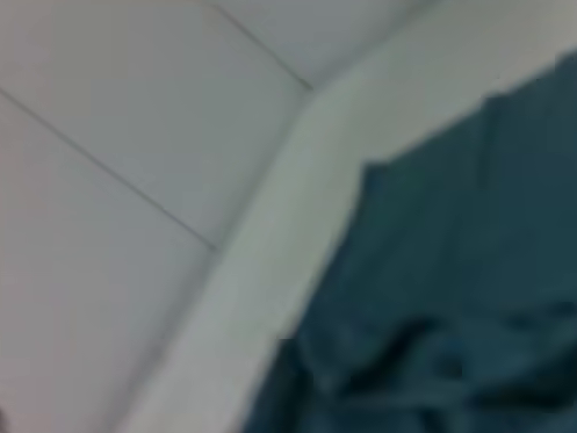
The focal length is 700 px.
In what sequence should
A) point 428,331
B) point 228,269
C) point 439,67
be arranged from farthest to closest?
point 228,269, point 439,67, point 428,331

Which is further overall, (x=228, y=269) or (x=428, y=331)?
(x=228, y=269)

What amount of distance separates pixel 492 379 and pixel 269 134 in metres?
0.835

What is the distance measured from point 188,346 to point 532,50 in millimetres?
584

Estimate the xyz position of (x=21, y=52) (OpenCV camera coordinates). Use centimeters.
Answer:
(-38.8, -23.8, 102.8)

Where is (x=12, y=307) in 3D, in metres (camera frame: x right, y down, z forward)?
(-0.360, 0.118, 0.922)

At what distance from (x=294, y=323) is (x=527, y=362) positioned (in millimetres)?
340

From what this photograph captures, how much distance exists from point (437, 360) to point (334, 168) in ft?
1.672

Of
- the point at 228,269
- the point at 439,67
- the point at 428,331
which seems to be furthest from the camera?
the point at 228,269

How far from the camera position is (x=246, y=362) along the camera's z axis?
782 mm

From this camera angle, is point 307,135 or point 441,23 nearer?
point 441,23

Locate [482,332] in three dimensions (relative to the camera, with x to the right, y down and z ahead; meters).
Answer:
(0.131, 0.079, 0.479)

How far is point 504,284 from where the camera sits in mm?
494

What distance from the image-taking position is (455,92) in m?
0.807

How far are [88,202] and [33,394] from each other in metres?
0.275

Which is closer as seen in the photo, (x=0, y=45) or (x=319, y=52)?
(x=0, y=45)

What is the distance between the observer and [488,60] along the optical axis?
79.1 centimetres

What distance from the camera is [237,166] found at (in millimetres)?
1171

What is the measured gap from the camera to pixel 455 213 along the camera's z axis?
2.010ft

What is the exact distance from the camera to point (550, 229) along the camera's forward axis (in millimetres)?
494

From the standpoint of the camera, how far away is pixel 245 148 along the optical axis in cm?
118.9

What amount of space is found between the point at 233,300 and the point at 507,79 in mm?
456

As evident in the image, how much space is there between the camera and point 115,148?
106.5 centimetres
